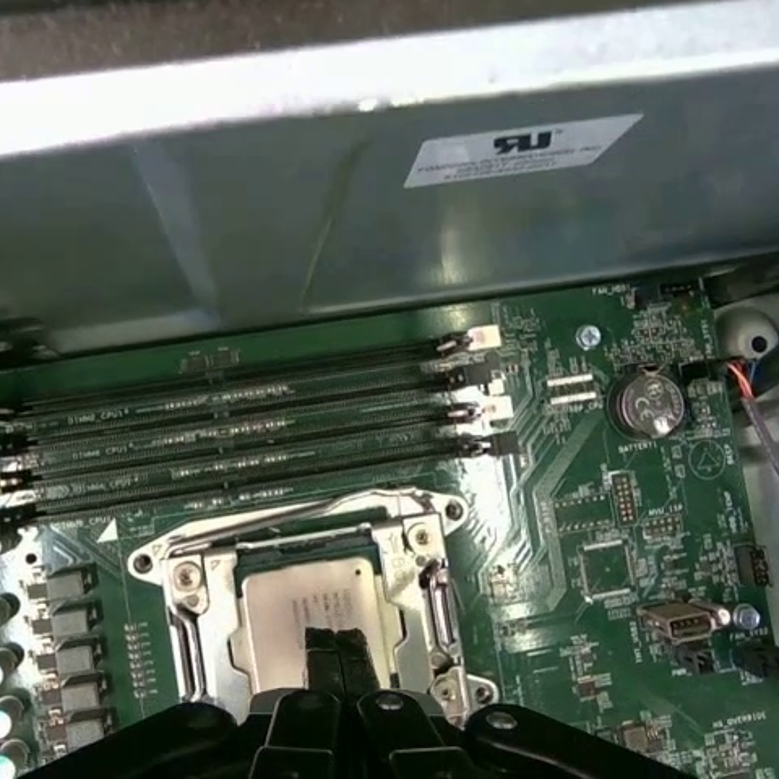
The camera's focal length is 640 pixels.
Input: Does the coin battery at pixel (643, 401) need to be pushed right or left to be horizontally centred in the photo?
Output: left
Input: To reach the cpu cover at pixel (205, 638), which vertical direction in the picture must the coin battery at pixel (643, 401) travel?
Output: down
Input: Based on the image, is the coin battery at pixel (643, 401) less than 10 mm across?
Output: No
